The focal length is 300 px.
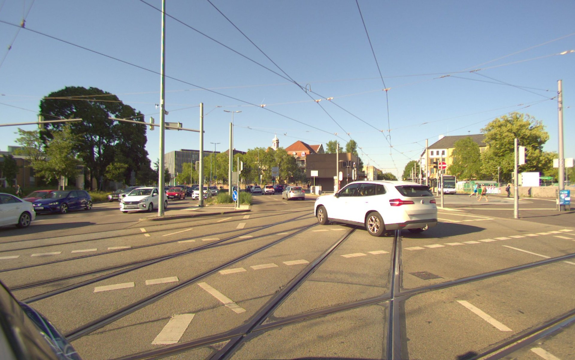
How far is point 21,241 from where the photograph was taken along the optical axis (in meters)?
8.53

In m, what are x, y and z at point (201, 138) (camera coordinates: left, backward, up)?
(5.84, -21.33, 2.83)

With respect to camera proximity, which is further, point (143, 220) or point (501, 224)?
point (143, 220)

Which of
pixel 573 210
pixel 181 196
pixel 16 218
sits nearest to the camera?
pixel 16 218

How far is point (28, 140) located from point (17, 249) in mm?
93529

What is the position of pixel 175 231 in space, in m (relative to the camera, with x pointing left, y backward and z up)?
(3.82, -10.66, -1.81)

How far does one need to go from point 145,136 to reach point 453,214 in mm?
61960

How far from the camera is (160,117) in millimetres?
13851

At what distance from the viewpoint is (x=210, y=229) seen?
35.9 ft

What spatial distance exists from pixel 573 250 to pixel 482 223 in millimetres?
5244

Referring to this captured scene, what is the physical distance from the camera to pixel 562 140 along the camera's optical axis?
1792cm

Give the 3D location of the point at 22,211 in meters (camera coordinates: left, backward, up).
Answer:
(10.07, -11.55, -1.23)

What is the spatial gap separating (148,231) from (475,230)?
11.5 metres

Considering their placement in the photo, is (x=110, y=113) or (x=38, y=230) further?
(x=110, y=113)

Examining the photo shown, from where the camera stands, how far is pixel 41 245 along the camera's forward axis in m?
7.78

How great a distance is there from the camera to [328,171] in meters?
59.6

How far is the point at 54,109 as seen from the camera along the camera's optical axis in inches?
2204

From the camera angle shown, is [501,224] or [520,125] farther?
[520,125]

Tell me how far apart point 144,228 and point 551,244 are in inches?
507

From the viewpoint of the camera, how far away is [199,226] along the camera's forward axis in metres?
11.9

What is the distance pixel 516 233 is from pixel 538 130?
3602 inches

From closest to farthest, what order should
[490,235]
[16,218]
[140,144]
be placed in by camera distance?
[490,235] → [16,218] → [140,144]

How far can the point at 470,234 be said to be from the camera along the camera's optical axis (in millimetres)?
9599
